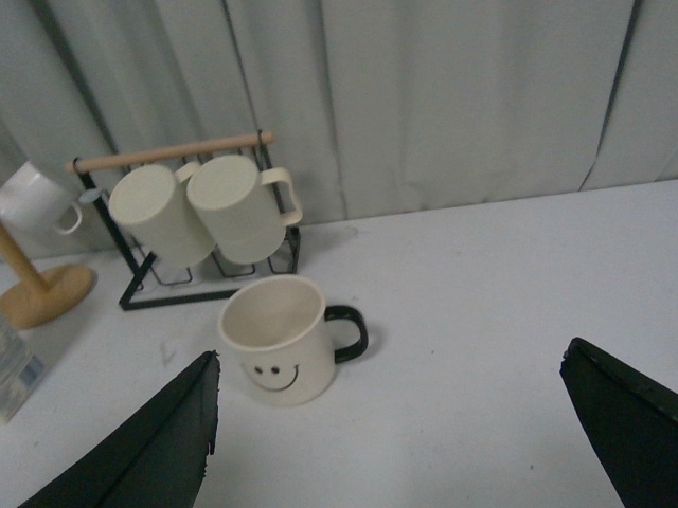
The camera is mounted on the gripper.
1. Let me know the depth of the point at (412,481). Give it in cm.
31.6 centimeters
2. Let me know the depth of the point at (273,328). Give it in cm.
42.5 centimeters
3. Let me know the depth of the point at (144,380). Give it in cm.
43.3 centimeters
